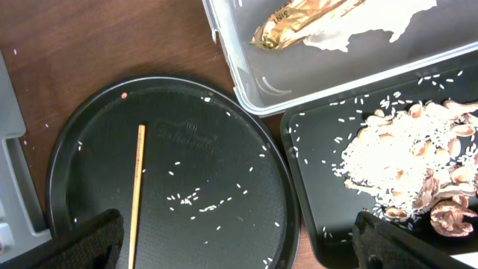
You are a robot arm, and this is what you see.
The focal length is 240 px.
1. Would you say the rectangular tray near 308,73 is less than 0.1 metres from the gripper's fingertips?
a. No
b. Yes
a
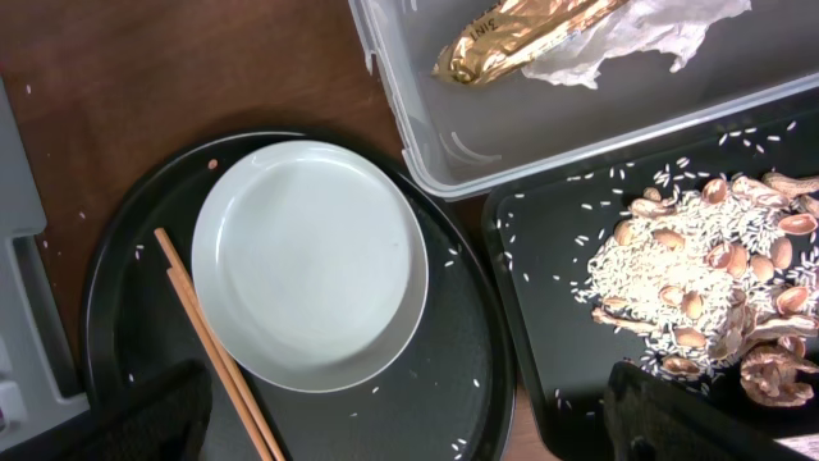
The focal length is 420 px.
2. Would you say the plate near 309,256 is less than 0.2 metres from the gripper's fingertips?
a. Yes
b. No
b
